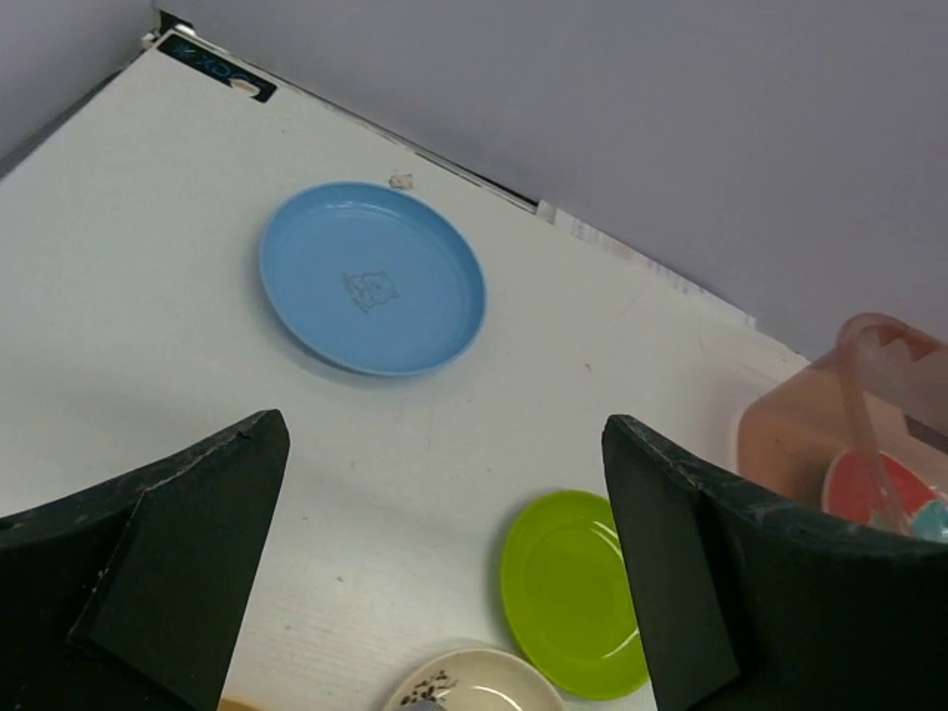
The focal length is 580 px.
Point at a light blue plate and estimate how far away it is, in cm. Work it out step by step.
Pixel: (372, 276)
Endpoints: (266, 234), (478, 325)
Apparent span = √((478 - 266)² + (325 - 234)²) = 231 px
True span ≈ 19.5 cm
Distance = focal length · true span / apparent span = 580 · 19.5 / 231 = 49.0 cm
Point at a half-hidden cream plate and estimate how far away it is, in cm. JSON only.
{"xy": [474, 686], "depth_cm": 38.7}
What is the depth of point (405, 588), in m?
0.404
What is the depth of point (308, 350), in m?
0.464
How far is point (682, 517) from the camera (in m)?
0.095
